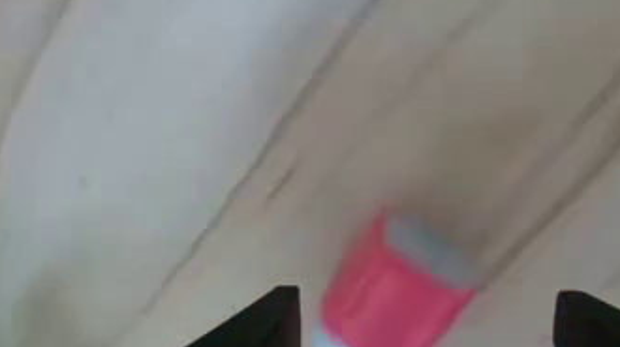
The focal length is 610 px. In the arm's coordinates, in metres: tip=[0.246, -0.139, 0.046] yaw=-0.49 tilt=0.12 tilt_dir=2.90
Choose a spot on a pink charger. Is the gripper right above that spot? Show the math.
Pink charger: at (403, 287)
Where the gripper would land: (436, 195)
Gap right in the image: about -0.007 m
Gap up in the image: about -0.010 m
Image right, in the arm's axes = (cos(yaw), sin(yaw)) = (cos(-0.49), sin(-0.49)) = (0.882, -0.471)
Image up, in the arm's axes = (-sin(yaw), cos(yaw)) = (0.471, 0.882)
Move = gap right * image right + gap up * image up = -0.007 * (0.882, -0.471) + (-0.010) * (0.471, 0.882) = (-0.011, -0.006) m
Target = tip + move = (0.246, -0.139) + (-0.011, -0.006) = (0.235, -0.145) m
Length of the move = sqrt((-0.011)^2 + (-0.006)^2) = 0.013 m
Lined up (within 0.02 m)? 0.013 < 0.02, so yes
